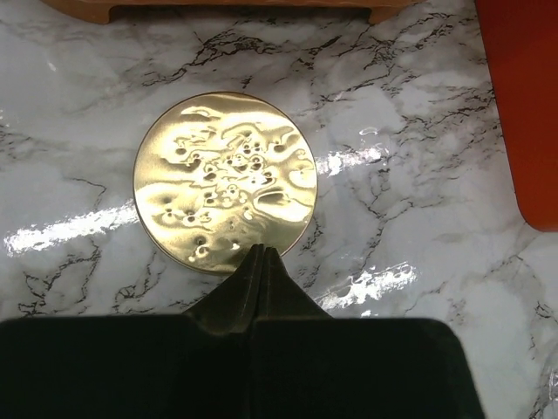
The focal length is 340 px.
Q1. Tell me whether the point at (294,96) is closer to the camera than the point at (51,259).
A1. no

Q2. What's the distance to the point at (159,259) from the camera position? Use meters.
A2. ~0.154 m

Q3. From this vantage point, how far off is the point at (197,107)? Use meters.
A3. ~0.154 m

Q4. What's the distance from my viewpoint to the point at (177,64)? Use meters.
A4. ~0.161 m

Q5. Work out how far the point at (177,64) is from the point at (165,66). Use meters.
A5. ~0.006 m

